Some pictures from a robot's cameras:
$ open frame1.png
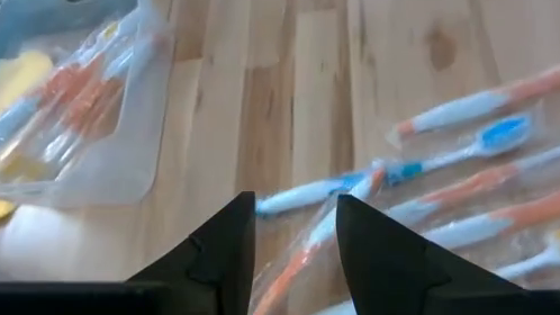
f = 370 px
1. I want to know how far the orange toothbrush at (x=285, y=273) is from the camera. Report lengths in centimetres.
Roughly 23.6 centimetres.
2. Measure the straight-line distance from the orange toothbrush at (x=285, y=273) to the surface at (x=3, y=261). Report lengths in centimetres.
Roughly 25.3 centimetres.
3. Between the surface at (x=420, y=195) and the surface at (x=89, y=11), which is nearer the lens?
The surface at (x=420, y=195).
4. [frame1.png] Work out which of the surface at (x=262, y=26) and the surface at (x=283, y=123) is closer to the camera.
The surface at (x=283, y=123).
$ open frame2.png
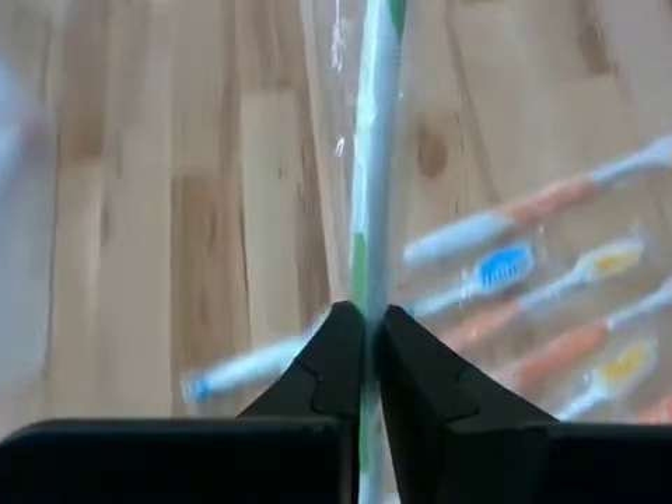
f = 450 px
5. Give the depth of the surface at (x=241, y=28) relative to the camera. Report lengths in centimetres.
Roughly 29.8 centimetres.
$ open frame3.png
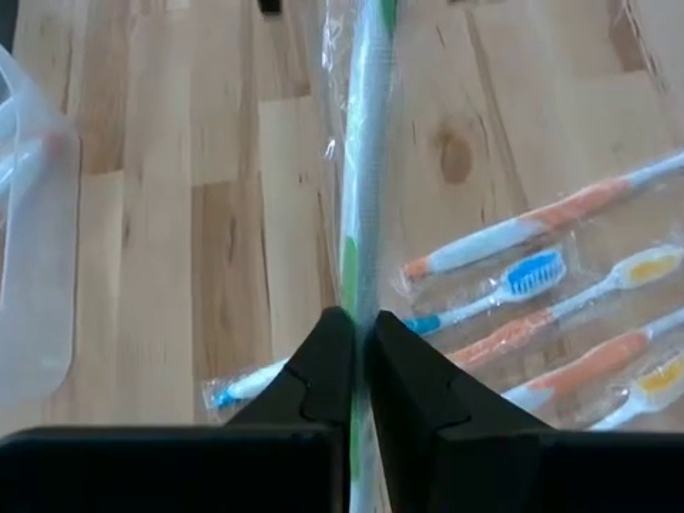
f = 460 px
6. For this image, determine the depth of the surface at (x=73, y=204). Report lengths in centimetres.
Roughly 27.7 centimetres.
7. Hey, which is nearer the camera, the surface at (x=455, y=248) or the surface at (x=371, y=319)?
The surface at (x=371, y=319).
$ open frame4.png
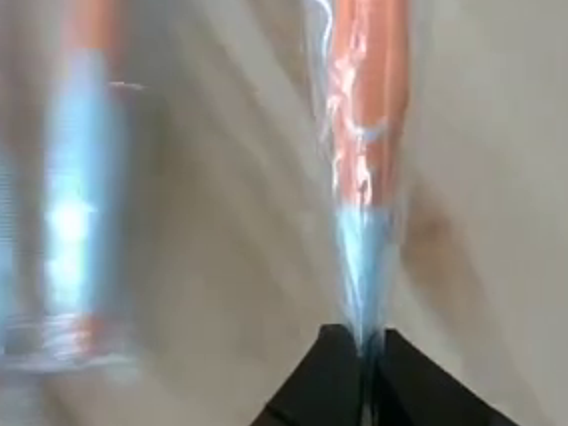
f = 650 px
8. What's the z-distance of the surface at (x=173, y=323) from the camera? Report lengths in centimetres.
Roughly 15.8 centimetres.
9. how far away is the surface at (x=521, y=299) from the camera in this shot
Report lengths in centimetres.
Roughly 16.3 centimetres.
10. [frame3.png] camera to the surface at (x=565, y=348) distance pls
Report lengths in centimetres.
Roughly 22.3 centimetres.
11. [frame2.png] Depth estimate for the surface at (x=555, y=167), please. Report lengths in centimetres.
Roughly 25.0 centimetres.
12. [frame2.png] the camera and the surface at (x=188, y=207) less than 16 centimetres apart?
No.
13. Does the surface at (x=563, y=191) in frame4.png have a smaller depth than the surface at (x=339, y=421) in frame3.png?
No.
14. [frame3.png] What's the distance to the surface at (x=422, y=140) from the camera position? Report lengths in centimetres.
Roughly 26.4 centimetres.
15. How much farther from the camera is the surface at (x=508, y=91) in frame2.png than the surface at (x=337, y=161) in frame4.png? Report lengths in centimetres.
10.9 centimetres.
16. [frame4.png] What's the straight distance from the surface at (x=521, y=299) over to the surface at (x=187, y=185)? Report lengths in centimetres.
Roughly 8.9 centimetres.
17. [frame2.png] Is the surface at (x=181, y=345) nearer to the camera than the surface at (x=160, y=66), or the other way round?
The surface at (x=181, y=345).
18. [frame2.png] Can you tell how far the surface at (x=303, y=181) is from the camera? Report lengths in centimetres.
Roughly 26.1 centimetres.
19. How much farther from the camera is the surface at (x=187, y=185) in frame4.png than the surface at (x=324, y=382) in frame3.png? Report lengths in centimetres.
8.5 centimetres.
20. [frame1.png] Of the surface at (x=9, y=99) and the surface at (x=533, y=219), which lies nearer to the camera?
The surface at (x=533, y=219).
